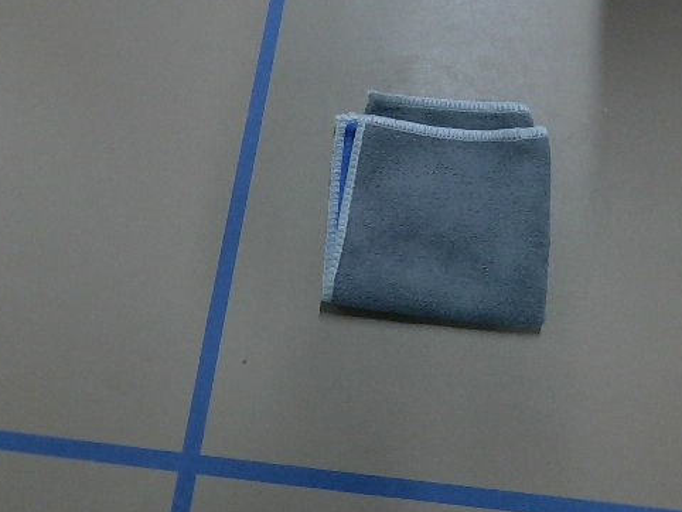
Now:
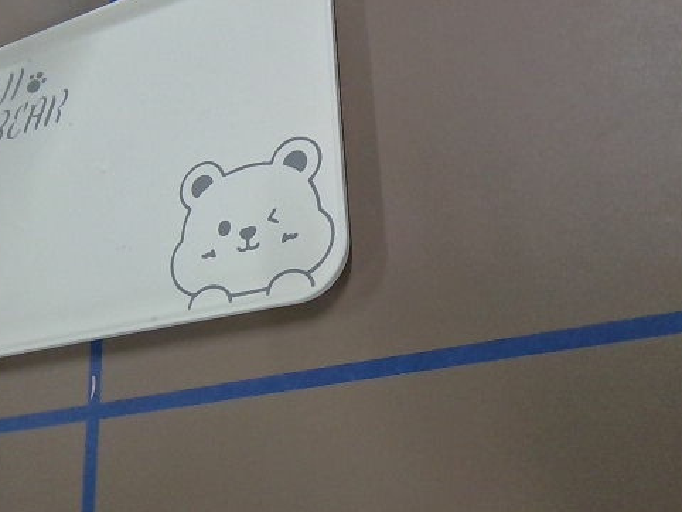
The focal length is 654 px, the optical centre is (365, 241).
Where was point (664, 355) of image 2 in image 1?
[79, 478]
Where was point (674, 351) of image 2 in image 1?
[87, 476]
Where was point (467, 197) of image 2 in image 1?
out of view
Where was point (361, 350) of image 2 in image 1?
out of view
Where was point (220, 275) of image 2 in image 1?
out of view
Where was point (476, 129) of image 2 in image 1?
[22, 219]
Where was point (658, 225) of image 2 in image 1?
[124, 363]
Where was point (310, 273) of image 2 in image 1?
out of view
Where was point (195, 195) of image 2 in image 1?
out of view
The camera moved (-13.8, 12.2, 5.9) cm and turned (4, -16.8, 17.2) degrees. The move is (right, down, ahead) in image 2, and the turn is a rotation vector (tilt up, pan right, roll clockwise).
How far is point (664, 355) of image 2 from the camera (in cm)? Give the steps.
Match in image 1: (79, 478)
Lens distortion: small
Without the rotation = (79, 478) rotated by (-4, 16.8, -17.2) degrees = (363, 558)
Parallax in x = 363 − 664 = -301 px
Pixels from centre = 363 − 365 = -2 px
Depth = (focal length × move right − pixels from centre × move ahead) / parallax = (654 × (-13.8) − (-2) × 5.9) / (-301) = (-9025.2 − (-11.8)) / (-301) = -9013.4 / (-301) = 29.9 cm
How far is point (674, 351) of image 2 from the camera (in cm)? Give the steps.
Match in image 1: (87, 476)
Lens distortion: small
Without the rotation = (87, 476) rotated by (-4, 16.8, -17.2) degrees = (370, 555)
Parallax in x = 370 − 674 = -304 px
Pixels from centre = 370 − 365 = 5 px
Depth = (focal length × move right − pixels from centre × move ahead) / parallax = (654 × (-13.8) − 5 × 5.9) / (-304) = (-9025.2 − 29.5) / (-304) = -9054.7 / (-304) = 29.8 cm
